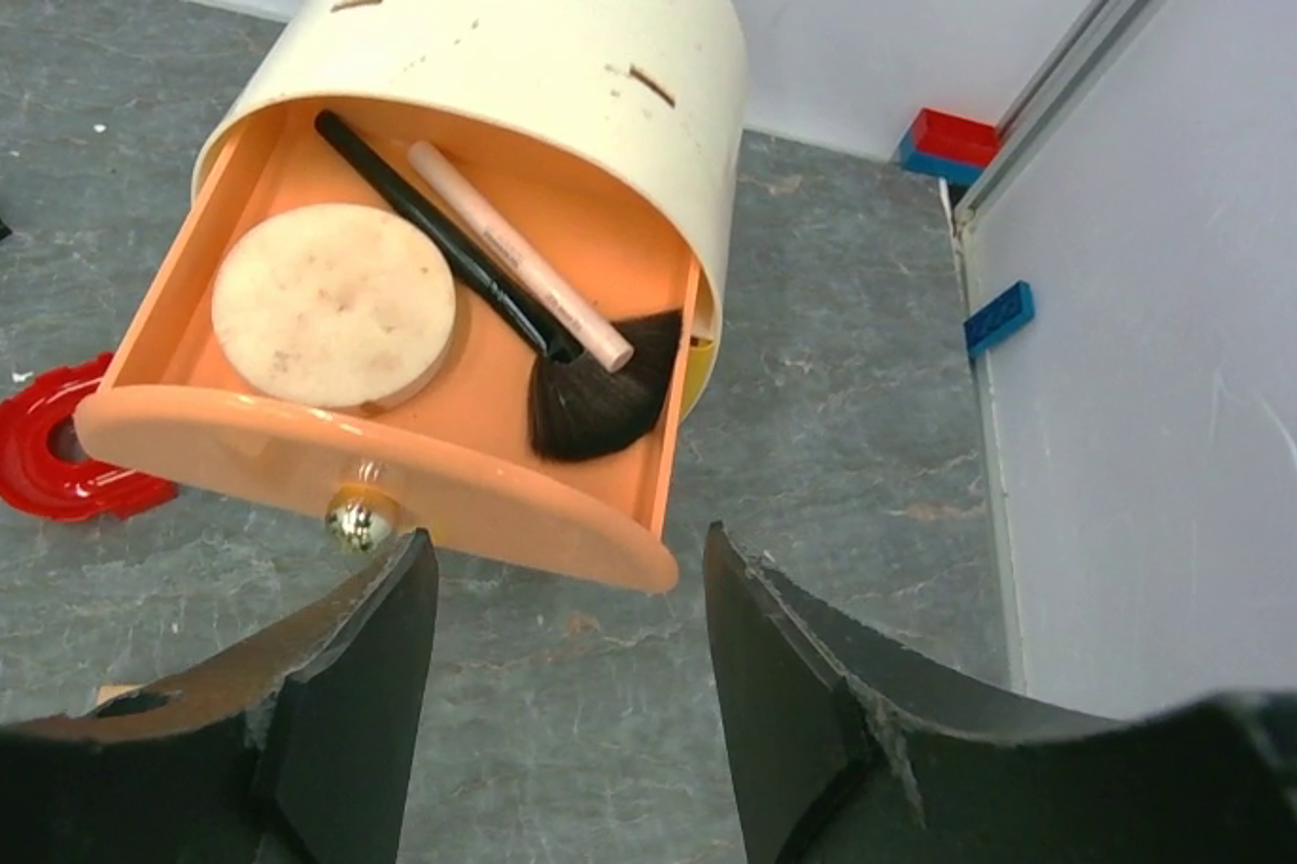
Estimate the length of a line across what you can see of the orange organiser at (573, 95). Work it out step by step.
Real span ~ 20.5 cm
Opposite edges: (185, 219), (720, 300)
Span in pixels = sqrt((720 - 185)**2 + (300 - 219)**2) = 541 px
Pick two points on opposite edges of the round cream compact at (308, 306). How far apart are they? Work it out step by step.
Real span ~ 8.8 cm
Opposite edges: (212, 306), (456, 306)
Span in pixels = 456 - 212 = 244 px
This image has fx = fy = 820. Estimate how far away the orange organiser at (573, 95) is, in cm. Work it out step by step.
Depth = focal length * real span / span in pixels = 820 * 20.5 / 541 = 31.1 cm
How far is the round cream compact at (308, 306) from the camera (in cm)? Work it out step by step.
Depth = focal length * real span / span in pixels = 820 * 8.8 / 244 = 29.6 cm
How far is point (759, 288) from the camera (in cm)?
59.2
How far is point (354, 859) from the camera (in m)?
0.10
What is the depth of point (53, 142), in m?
0.55
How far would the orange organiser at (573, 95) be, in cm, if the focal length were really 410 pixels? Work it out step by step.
Depth = focal length * real span / span in pixels = 410 * 20.5 / 541 = 15.5 cm
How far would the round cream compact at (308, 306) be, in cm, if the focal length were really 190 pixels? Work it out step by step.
Depth = focal length * real span / span in pixels = 190 * 8.8 / 244 = 6.9 cm
